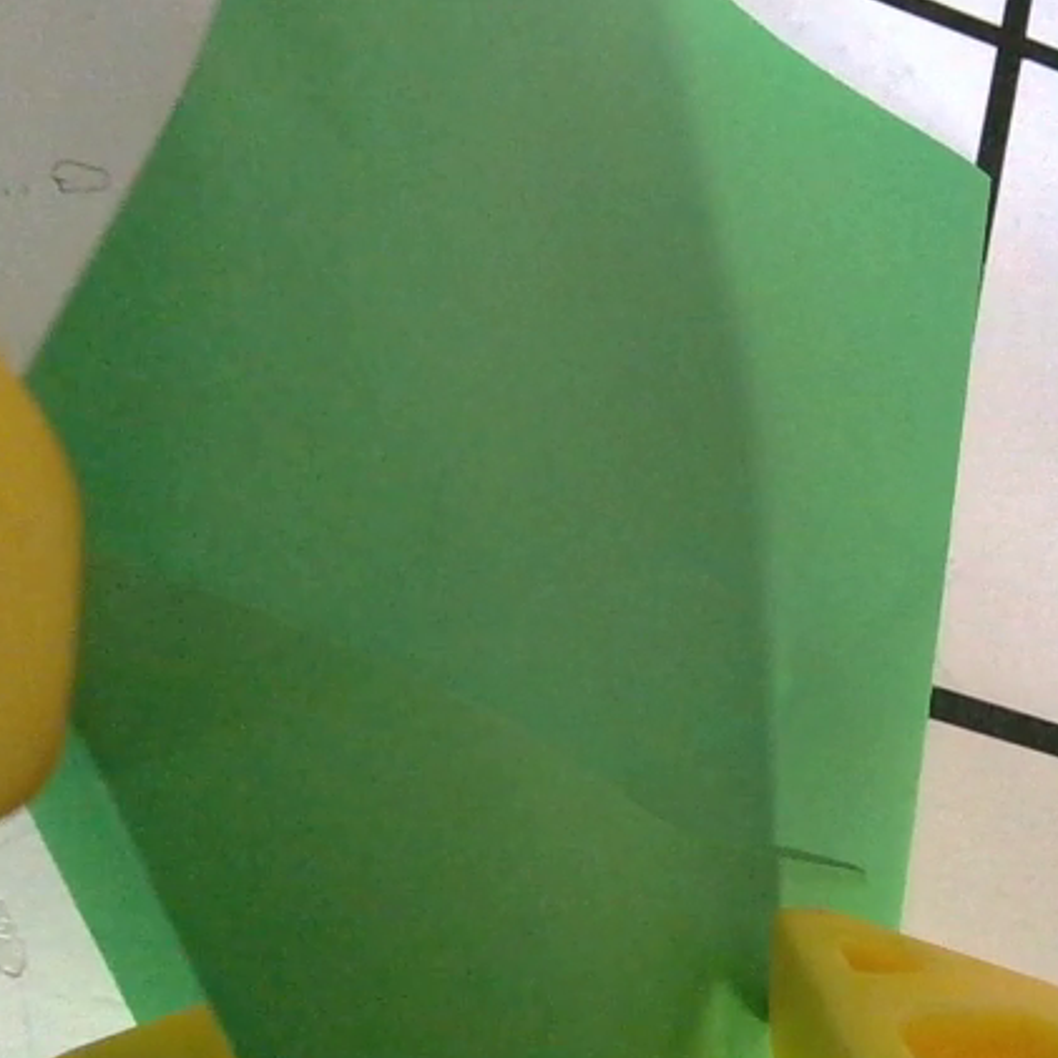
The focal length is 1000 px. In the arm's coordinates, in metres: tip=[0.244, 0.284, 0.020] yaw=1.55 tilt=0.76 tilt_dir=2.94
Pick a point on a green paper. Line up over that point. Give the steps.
Green paper: pixel (498, 378)
Spot straight below the gripper: (612, 963)
Error right in the picture ≈ -0.013 m
Error up in the picture ≈ 0.065 m
Picture right, in the arm's axes = (cos(yaw), sin(yaw)) = (cos(1.55), sin(1.55)) = (0.021, 1.000)
Picture up, in the arm's axes = (-sin(yaw), cos(yaw)) = (-1.000, 0.021)
Move = error right × picture right + error up × picture up = -0.013 × (0.021, 1.000) + 0.065 × (-1.000, 0.021) = (-0.065, -0.012) m
Goal = tip + move = (0.244, 0.284) + (-0.065, -0.012) = (0.179, 0.272) m
Distance to move = √((-0.065)² + (-0.012)²) = 0.066 m
Lined up before the move (within 0.02 m)? 0.066 ≥ 0.02, so no
